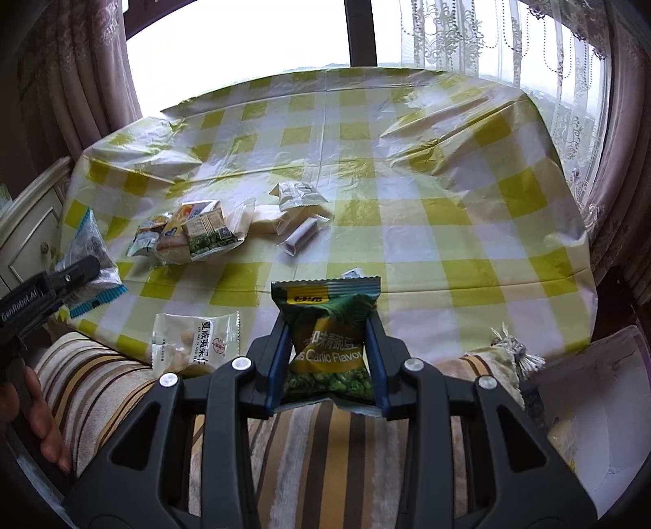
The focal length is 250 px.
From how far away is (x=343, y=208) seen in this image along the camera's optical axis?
0.308 metres

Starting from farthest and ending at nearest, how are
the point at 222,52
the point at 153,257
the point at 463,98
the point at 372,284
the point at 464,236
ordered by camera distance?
the point at 222,52
the point at 463,98
the point at 153,257
the point at 464,236
the point at 372,284

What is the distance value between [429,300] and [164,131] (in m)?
0.682

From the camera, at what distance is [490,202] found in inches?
10.52

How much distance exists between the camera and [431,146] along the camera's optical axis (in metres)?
0.338

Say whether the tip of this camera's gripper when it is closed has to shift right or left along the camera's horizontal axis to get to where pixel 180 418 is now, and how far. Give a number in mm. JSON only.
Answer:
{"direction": "left", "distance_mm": 47}

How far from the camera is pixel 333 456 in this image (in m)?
0.088

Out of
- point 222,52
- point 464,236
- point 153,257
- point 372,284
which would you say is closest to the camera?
point 372,284

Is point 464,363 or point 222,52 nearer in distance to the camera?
point 464,363

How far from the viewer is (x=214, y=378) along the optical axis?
6.7cm

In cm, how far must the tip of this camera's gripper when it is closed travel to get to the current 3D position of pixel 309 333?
2.7

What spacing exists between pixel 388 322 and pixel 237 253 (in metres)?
0.177

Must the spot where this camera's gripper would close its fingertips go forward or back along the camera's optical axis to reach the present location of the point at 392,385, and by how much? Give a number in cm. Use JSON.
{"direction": "back", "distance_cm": 5.8}

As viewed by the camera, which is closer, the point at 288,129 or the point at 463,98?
the point at 463,98

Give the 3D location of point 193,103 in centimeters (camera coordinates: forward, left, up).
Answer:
(52.3, 37.0, 41.1)

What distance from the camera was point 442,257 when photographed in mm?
234

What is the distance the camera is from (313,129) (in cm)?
44.3

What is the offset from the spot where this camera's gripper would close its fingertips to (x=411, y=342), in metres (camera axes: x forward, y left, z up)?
(0.048, -0.062, -0.031)

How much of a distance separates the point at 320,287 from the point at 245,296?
0.444 feet

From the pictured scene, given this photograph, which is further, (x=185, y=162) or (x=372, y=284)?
(x=185, y=162)

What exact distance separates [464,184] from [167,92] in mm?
899

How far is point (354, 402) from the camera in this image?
0.089 meters

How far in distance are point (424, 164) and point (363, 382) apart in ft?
1.100

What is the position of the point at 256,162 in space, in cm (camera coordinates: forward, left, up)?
(42.3, 13.2, 16.7)

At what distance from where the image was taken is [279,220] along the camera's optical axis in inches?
10.73

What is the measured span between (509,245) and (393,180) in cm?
18.4

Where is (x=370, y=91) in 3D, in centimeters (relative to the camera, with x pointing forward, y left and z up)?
(46.2, -9.2, 35.7)
